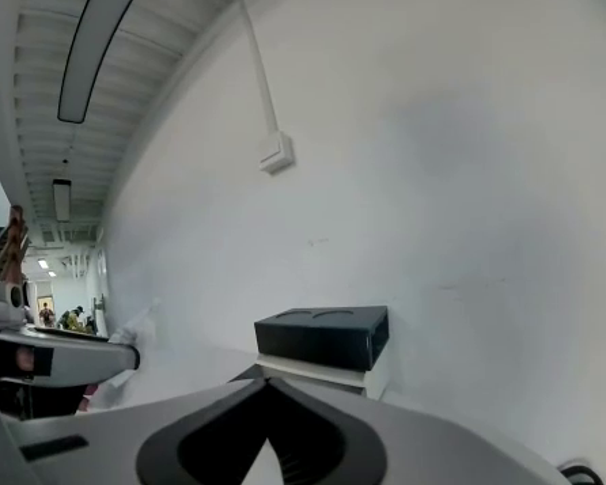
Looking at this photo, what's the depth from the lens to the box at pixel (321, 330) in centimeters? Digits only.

31.9

